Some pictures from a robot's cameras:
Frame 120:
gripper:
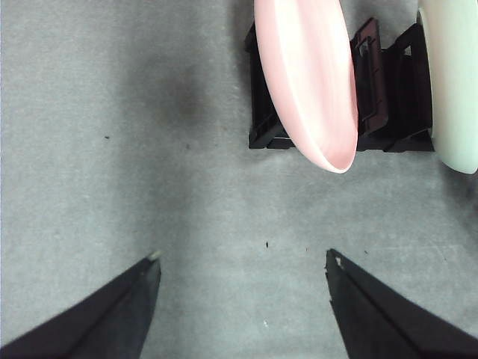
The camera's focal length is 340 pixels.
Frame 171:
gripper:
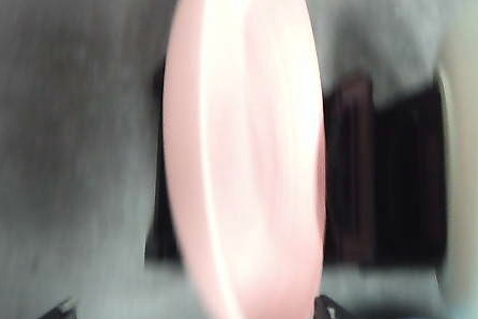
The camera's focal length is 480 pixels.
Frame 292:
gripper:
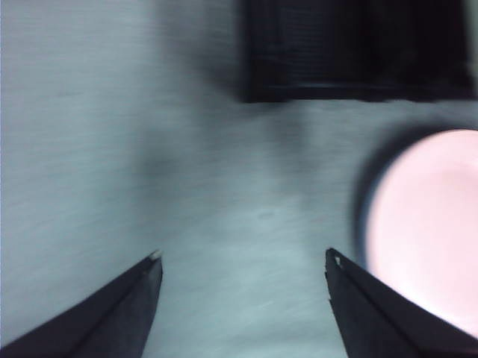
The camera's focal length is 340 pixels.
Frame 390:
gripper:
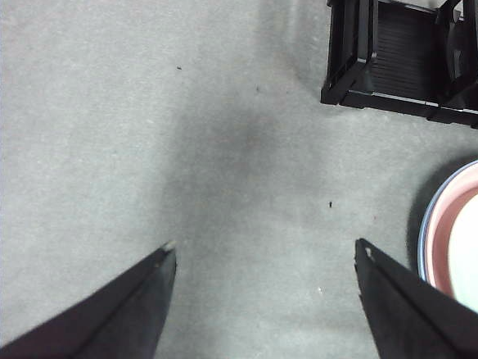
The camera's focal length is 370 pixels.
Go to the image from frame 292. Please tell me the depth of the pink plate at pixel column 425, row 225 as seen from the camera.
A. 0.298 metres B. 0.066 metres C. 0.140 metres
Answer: A.
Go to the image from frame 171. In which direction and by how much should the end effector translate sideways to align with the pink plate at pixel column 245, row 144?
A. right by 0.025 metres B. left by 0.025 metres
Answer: A.
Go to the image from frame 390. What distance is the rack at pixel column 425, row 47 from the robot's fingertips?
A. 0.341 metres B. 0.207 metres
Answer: A.
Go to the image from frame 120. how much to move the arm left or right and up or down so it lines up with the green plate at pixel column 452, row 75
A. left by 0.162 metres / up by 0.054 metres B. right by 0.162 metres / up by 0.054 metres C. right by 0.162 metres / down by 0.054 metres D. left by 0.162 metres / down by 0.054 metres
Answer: B.
